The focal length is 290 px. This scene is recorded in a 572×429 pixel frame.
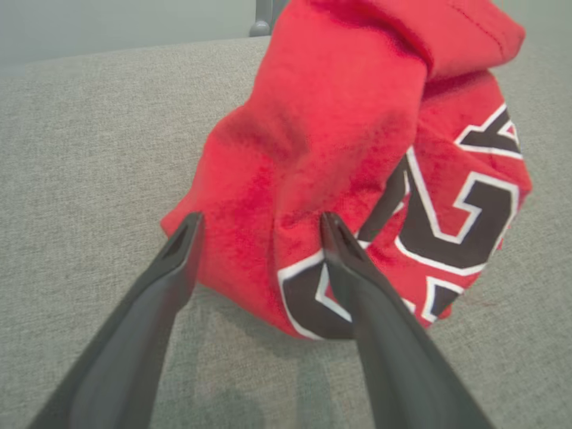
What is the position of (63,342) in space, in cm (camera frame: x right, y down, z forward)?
(-10.2, 6.0, 12.3)

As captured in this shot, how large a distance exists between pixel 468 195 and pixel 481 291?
83 millimetres

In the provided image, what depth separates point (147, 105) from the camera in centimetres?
20.9

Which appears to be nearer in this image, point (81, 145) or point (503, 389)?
point (503, 389)

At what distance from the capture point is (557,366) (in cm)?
16.1

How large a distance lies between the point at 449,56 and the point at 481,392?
0.15 meters

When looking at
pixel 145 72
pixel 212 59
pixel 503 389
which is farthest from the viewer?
pixel 212 59

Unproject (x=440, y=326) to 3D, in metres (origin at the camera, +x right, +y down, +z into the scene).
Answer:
(0.079, 0.057, 0.159)

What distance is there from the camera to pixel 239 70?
25.0 centimetres

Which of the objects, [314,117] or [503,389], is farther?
[503,389]

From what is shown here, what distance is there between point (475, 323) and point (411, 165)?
10.2 centimetres

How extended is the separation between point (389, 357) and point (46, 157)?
218 millimetres

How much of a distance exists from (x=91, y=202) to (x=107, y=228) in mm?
22

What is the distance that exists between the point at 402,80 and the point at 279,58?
0.145ft

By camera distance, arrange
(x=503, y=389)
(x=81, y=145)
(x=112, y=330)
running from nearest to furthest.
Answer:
(x=112, y=330), (x=503, y=389), (x=81, y=145)

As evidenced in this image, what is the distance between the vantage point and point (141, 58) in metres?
0.25

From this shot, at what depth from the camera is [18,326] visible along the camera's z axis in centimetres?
12.2

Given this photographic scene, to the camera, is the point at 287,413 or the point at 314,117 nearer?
the point at 314,117

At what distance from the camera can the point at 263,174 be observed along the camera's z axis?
111 millimetres

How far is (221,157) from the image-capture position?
4.60 inches

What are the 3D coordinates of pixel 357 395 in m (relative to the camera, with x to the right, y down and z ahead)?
(0.032, 0.082, 0.137)

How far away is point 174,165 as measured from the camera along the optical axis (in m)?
0.18

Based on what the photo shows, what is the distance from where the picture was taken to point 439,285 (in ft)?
0.39
